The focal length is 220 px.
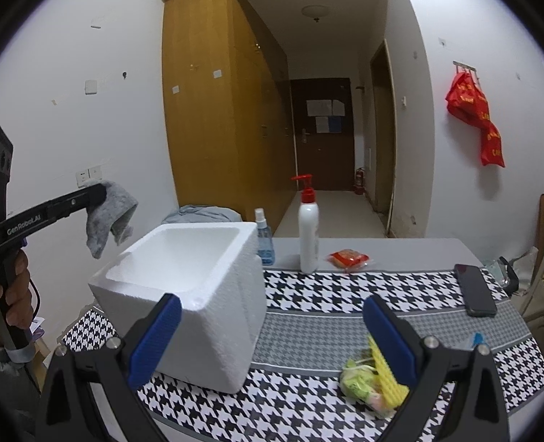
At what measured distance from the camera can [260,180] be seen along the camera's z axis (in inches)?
76.15

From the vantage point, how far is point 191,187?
64.46 inches

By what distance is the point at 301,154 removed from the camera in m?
3.80

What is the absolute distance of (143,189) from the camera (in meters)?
1.32

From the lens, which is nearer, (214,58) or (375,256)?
(375,256)

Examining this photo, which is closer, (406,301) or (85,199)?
(85,199)

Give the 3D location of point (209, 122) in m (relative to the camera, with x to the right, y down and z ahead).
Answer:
(-0.434, -0.694, 1.401)

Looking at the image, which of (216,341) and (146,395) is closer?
(216,341)

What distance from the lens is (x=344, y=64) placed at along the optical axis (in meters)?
2.97

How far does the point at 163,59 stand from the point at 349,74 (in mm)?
3071

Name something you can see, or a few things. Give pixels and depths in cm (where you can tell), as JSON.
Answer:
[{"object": "red snack packet", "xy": [348, 259], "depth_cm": 44.8}, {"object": "table", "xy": [397, 250], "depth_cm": 49.2}, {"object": "black phone", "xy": [474, 289]}, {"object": "white foam box", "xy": [184, 286]}, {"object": "cloth", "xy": [107, 217], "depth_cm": 16.1}, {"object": "small blue spray bottle", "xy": [264, 235], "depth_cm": 48.2}]

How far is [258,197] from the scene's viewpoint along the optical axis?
189.0 centimetres

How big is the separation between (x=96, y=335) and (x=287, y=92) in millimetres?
3804

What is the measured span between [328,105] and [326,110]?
102mm

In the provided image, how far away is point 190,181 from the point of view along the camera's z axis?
1.62m

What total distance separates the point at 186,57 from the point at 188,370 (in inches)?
71.80

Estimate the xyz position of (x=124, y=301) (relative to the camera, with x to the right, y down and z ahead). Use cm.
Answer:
(-14.6, 7.8, 17.2)

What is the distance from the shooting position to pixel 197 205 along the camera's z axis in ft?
5.53
